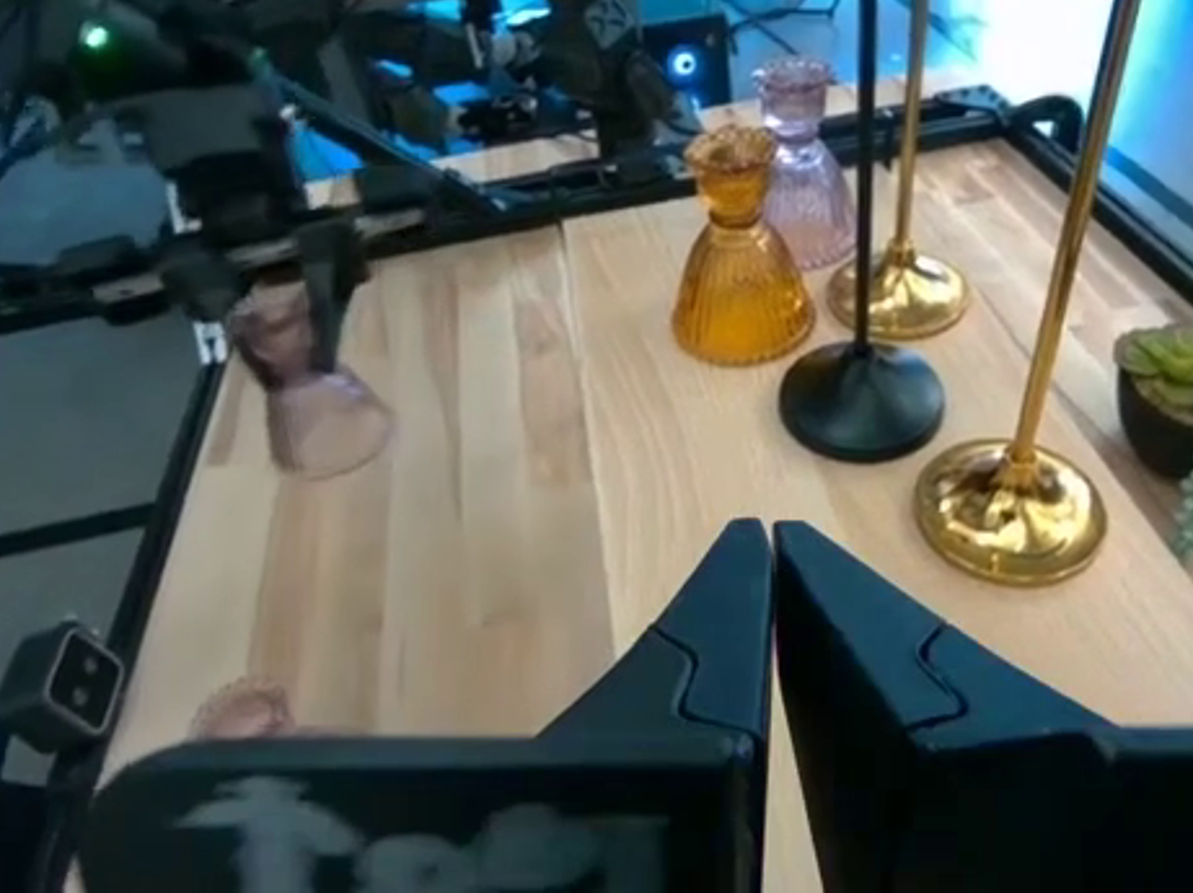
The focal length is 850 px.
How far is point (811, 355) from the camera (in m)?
0.37
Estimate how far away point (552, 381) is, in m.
0.62
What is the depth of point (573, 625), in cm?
46.4
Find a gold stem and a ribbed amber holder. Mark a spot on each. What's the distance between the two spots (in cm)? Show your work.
Gold stem: pixel (1067, 242), depth: about 23.2 cm
Ribbed amber holder: pixel (746, 314), depth: about 37.9 cm
Offset across the image: about 8.2 cm
Depth offset = 37.9 - 23.2 = 14.7 cm
Distance = sqrt(offset across the image^2 + depth offset^2) = sqrt(8.2^2 + 14.7^2) = 16.8 cm
